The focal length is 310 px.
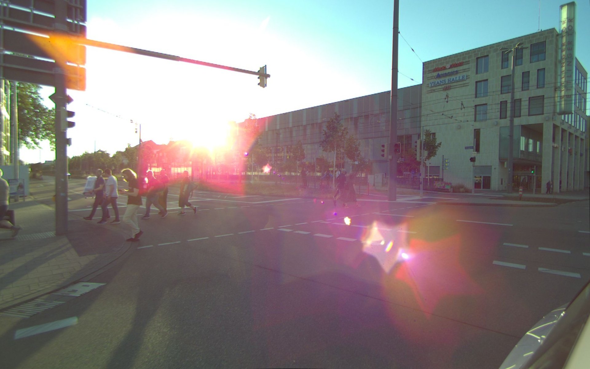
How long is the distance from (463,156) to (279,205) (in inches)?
1720

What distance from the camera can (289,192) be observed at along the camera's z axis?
21.8 meters

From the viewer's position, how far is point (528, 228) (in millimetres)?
8483

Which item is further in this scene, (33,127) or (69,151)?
(33,127)

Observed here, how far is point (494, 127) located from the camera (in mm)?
44936

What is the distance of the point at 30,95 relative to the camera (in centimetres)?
4215

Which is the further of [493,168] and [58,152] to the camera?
[493,168]

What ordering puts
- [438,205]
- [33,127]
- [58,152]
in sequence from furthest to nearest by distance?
[33,127], [438,205], [58,152]

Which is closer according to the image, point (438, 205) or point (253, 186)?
point (438, 205)

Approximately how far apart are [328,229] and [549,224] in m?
6.76

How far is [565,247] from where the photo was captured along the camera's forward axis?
20.8 ft

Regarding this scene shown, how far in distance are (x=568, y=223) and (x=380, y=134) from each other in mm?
51538

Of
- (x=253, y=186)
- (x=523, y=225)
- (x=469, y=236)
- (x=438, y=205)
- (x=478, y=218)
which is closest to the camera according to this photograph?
(x=469, y=236)

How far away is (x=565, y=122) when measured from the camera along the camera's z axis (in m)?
43.7

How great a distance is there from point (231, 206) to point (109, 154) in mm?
71440

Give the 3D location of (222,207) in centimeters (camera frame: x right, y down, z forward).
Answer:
(-312, 118, 1390)

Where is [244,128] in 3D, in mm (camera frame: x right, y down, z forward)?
(-4301, -4620, 28077)

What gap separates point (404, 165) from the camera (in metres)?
55.3

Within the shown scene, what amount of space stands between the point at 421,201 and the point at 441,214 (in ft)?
17.5

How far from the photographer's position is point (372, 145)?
60.5 m

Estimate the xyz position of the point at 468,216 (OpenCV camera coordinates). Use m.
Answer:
(6.28, 1.20, 10.80)

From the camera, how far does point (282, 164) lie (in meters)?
73.2

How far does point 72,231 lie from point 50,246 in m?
1.87
